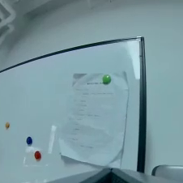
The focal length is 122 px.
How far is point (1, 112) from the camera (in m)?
0.566
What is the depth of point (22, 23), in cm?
172.1
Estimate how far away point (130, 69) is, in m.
0.401
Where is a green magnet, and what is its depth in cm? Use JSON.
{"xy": [106, 79], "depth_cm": 41.2}
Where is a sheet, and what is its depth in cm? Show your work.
Pixel: (92, 120)
Endpoints: (88, 162), (100, 72)
Size in the image = √((100 − 88)² + (162 − 72)²) = 91 px
True size ≈ 30.2 cm
Depth = focal length × true size / size in the image = 122 × 30.2 / 91 = 40.5 cm
